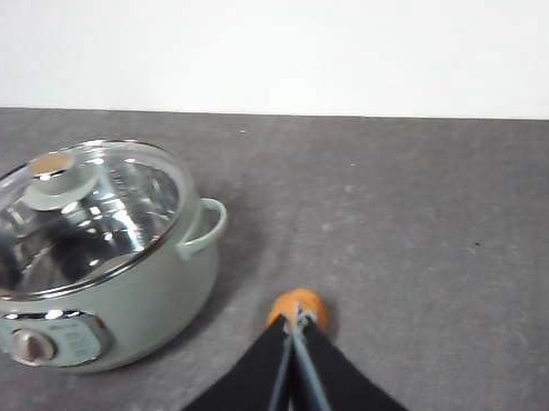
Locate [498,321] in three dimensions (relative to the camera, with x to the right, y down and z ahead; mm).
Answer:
(228, 118, 497)

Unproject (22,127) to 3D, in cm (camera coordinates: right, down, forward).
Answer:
(-45.9, -14.3, 95.2)

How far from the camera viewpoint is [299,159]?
76.0 centimetres

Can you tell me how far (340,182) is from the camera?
704mm

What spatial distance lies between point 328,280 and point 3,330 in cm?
32.6

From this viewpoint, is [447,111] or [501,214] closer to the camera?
[501,214]

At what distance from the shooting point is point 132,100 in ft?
3.10

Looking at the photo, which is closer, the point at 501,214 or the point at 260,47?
the point at 501,214

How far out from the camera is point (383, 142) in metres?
0.76

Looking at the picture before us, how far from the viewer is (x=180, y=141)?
2.771ft

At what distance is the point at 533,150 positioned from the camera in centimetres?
69.5

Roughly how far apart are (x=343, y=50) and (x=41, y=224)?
49.1 cm

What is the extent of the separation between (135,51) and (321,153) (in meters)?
0.37

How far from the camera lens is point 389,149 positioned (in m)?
0.75

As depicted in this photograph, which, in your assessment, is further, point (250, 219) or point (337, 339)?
point (250, 219)

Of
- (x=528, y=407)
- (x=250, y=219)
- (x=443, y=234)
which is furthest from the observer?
(x=250, y=219)

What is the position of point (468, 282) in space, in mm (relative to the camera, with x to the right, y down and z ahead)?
(213, 85, 540)

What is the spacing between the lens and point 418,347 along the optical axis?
19.25 inches

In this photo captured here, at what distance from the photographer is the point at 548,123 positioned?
740 mm

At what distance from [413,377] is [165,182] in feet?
1.08

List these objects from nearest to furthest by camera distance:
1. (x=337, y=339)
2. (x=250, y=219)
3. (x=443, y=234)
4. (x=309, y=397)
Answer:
(x=309, y=397) → (x=337, y=339) → (x=443, y=234) → (x=250, y=219)

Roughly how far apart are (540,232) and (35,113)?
896 millimetres

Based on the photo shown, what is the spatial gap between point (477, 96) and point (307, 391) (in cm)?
75.8
